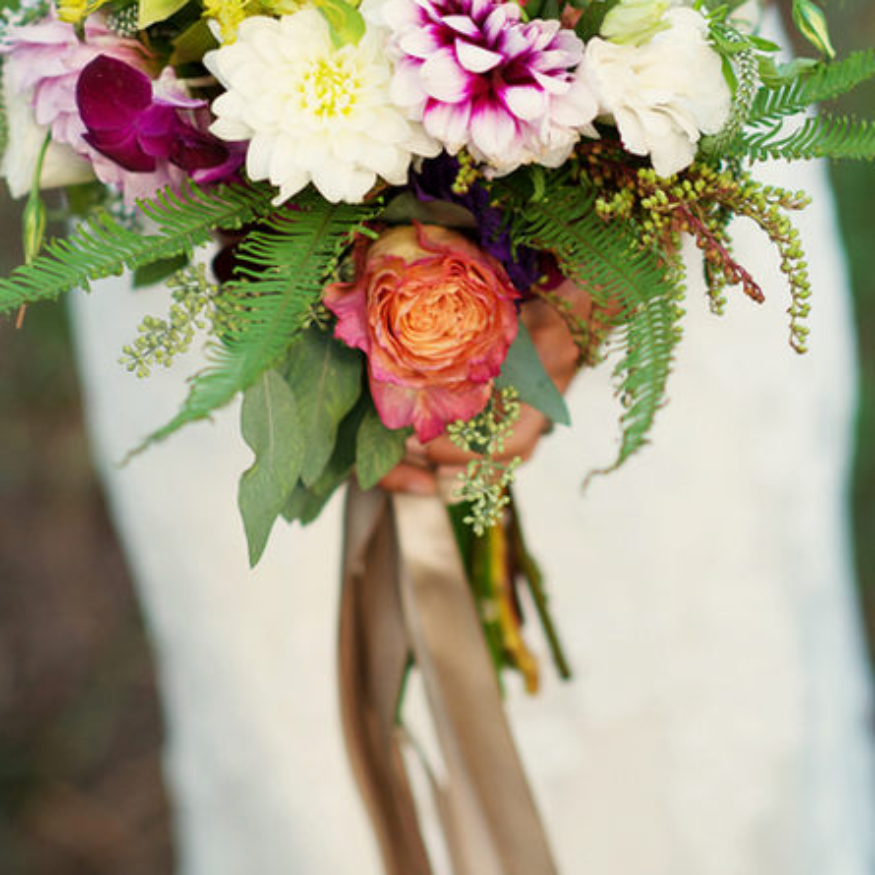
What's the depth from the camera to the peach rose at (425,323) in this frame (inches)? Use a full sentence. The range from the camera to the peach rose at (425,323) is 36.1in.
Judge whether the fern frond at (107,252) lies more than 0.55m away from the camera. yes
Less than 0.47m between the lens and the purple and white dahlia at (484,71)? no
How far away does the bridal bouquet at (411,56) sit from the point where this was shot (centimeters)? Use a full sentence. The bridal bouquet at (411,56) sits 89.0cm from the camera.
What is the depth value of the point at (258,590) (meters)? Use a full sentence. The point at (258,590) sits 1.308m from the camera.
